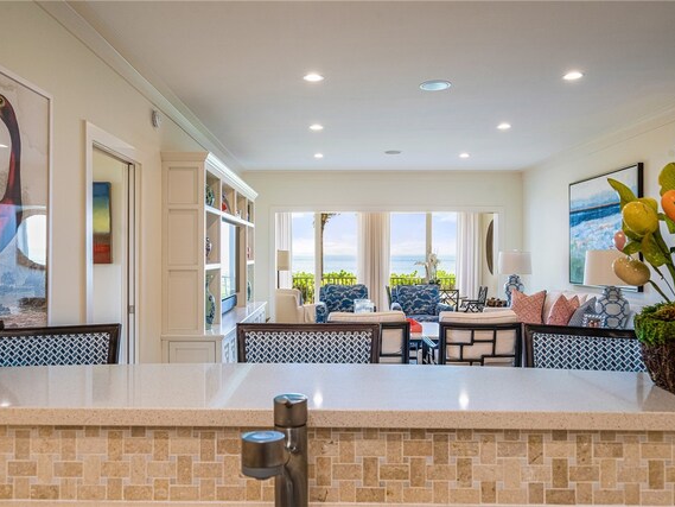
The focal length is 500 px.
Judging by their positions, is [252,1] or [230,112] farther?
[230,112]

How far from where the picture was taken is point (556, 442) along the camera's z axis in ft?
3.14

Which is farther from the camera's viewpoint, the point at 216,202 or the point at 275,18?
the point at 216,202

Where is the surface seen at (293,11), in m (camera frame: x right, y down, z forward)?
(-0.23, -1.25, 2.55)

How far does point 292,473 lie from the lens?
0.81 meters

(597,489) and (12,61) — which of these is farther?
(12,61)

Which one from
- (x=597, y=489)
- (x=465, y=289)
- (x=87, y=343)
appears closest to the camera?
(x=597, y=489)

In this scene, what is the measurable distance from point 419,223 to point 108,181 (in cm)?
744

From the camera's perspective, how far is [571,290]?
243 inches

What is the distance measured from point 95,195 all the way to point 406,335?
8.54 feet

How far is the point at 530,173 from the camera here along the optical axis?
748cm

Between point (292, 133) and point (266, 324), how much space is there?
354cm

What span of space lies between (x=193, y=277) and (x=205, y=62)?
164cm

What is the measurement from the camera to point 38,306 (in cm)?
229

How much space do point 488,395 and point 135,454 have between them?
0.72 metres

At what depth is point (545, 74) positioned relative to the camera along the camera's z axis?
11.6 feet

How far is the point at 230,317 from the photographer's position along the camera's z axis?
5.09 metres

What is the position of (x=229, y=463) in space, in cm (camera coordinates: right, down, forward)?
(-21, 40, 94)

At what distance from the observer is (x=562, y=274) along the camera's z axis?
641cm

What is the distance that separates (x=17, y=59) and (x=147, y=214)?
162cm

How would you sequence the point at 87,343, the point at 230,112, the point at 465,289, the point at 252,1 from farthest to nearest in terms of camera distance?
the point at 465,289 → the point at 230,112 → the point at 252,1 → the point at 87,343

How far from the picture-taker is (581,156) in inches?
236

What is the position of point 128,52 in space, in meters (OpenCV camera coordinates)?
(-1.31, -1.26, 3.08)
